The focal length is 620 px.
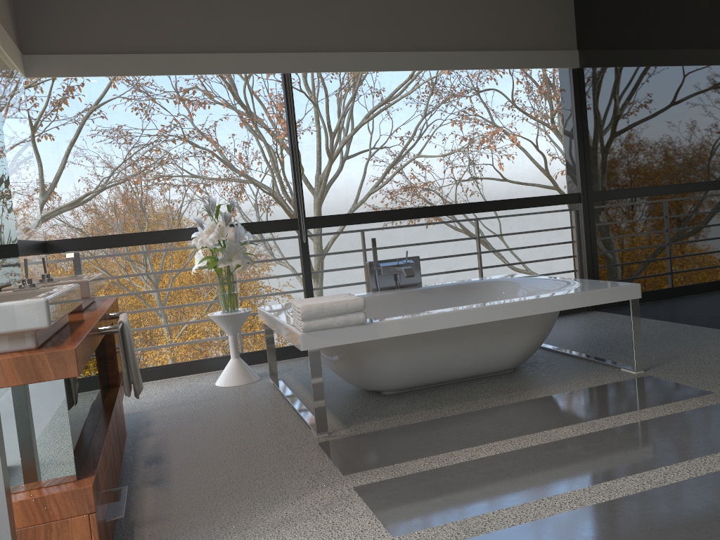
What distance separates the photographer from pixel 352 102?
1807 cm

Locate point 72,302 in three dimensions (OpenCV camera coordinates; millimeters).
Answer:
(-1026, 139, 2222)

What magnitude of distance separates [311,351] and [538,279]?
1.96 meters

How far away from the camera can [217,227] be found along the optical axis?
4.09m

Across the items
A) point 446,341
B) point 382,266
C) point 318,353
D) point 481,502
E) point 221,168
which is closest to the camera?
point 481,502

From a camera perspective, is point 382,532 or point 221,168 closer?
point 382,532

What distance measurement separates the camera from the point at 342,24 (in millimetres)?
4861

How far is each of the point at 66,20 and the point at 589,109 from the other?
13.8ft

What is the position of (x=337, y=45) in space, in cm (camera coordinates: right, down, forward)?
(-18, -170, 485)

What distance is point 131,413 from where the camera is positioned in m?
3.69

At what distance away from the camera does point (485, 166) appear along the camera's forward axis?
7.05 m

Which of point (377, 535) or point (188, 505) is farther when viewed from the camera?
point (188, 505)

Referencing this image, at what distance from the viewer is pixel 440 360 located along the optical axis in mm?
3447

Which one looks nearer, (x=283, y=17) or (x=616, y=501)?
(x=616, y=501)

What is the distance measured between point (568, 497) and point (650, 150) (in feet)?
11.7

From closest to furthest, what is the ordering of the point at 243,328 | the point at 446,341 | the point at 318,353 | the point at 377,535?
the point at 377,535
the point at 318,353
the point at 446,341
the point at 243,328

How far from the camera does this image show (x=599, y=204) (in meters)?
5.47

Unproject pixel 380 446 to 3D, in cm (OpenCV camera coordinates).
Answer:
(9, 80, 275)

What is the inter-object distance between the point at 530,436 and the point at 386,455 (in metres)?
0.63

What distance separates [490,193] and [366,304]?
3425mm

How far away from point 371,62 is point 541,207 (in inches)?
131

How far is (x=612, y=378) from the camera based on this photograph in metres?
3.45

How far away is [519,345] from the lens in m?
3.59
